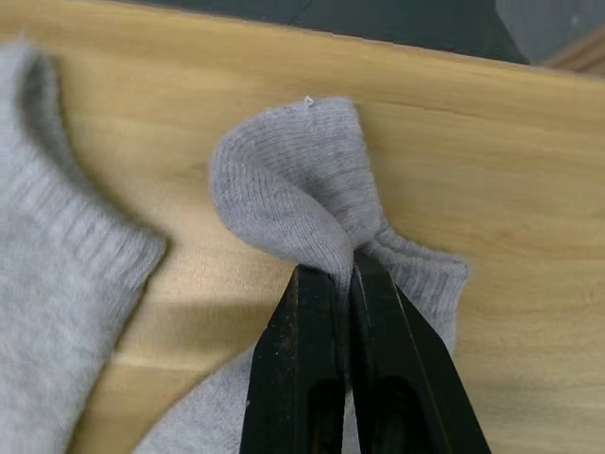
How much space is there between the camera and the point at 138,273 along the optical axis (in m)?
0.10

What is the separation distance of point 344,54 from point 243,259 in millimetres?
63

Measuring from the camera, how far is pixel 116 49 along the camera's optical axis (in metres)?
0.10

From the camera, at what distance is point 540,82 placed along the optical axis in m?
0.11

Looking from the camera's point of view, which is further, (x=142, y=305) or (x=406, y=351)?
(x=142, y=305)

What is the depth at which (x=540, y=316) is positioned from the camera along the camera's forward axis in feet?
0.37

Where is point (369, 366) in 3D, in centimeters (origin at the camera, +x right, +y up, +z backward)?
(1.1, -2.4, -6.3)

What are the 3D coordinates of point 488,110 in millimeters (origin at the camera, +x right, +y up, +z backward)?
(54, 34, -109)

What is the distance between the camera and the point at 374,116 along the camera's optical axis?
103 mm

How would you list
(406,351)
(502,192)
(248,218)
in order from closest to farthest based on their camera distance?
(406,351), (248,218), (502,192)

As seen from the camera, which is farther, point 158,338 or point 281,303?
point 158,338

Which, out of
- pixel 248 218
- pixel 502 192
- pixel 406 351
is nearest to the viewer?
pixel 406 351

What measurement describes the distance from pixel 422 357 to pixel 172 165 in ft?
0.25

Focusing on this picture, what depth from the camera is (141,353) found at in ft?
0.33

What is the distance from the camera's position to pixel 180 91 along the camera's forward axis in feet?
0.33

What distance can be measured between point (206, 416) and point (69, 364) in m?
0.04

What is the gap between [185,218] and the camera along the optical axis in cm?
9.9

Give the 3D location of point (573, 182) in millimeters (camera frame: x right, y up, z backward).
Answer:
(82, 13, -113)

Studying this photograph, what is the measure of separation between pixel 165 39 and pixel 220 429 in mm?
107

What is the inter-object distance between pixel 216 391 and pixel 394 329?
57 mm

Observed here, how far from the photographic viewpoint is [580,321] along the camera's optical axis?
115 millimetres

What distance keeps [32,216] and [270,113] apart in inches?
2.53
